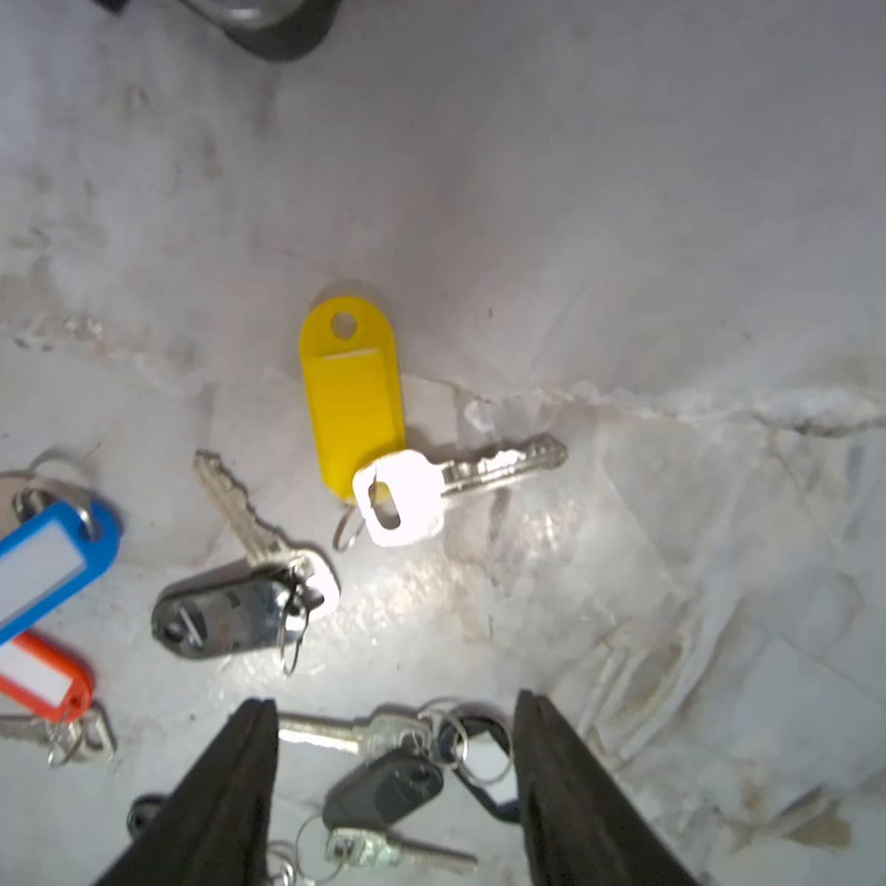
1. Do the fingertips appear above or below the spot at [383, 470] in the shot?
Below
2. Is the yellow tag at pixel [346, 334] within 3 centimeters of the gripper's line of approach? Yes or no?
No
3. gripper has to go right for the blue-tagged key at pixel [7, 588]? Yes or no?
No
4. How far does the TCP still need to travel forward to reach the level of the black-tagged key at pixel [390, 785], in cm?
About 3.4 centimeters
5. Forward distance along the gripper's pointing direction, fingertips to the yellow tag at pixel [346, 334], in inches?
About 2.0 inches
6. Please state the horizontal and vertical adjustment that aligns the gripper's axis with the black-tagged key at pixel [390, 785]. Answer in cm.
Left 0.3 centimeters; down 7.6 centimeters
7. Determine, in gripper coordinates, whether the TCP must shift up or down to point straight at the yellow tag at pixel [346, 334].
Up
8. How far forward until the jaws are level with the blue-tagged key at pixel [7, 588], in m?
About 0.037 meters
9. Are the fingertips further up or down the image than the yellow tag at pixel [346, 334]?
Down
